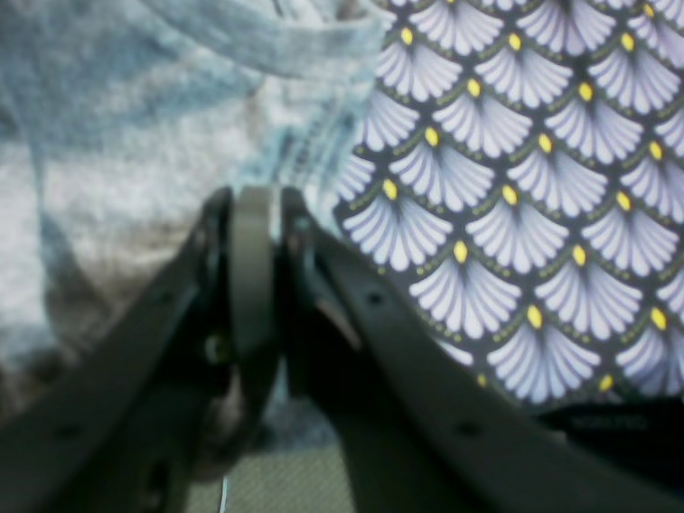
How much distance separates the camera from the surface at column 50, row 44? Use inches.
=> 4.4
The surface at column 295, row 41 to the surface at column 683, row 31, how far? Use inches.
=> 6.6
Distance from camera to the surface at column 336, row 115: does it exceed 4 inches? (yes/no)
=> Yes.
Give the range difference of the surface at column 683, row 31 relative to the surface at column 529, row 229. Use inches.
=> 1.7
Give me the range from the camera to the surface at column 228, row 275. Use inches.
=> 3.8
